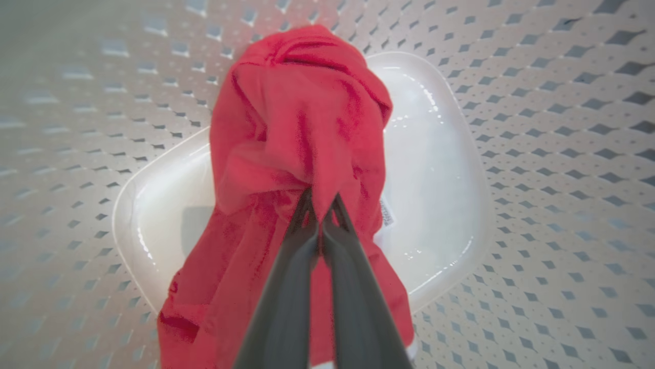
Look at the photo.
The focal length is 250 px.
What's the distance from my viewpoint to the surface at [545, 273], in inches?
roughly 5.9 in

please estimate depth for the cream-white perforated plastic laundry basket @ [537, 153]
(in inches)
roughly 5.5 in

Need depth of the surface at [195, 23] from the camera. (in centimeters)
roughly 7.3 cm

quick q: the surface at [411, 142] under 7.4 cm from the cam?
nope

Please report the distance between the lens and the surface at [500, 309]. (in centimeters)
roughly 16.0 cm

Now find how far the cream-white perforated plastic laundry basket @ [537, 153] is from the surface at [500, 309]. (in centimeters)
roughly 10.3 cm

